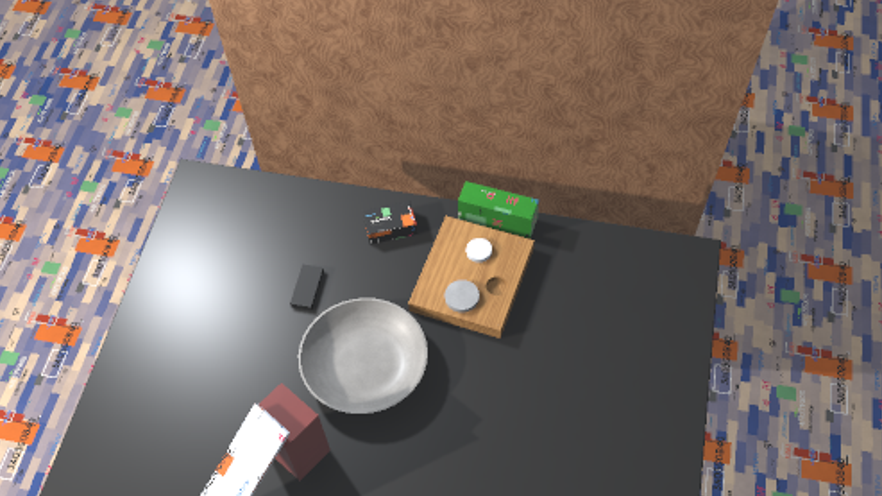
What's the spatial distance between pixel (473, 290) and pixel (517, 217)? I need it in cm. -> 12.4
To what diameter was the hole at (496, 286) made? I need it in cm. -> 2.9
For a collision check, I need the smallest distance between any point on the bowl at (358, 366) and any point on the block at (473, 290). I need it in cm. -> 1.6
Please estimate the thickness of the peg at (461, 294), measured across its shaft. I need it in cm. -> 4.5
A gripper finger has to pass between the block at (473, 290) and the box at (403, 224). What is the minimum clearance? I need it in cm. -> 3.2
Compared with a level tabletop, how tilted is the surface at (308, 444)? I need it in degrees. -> 90
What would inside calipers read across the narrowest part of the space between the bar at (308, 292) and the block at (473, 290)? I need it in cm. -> 12.8
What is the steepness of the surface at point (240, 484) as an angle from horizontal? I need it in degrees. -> 37
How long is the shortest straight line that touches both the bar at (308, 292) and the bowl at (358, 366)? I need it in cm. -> 3.3
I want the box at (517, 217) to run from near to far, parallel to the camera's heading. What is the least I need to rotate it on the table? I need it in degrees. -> 69
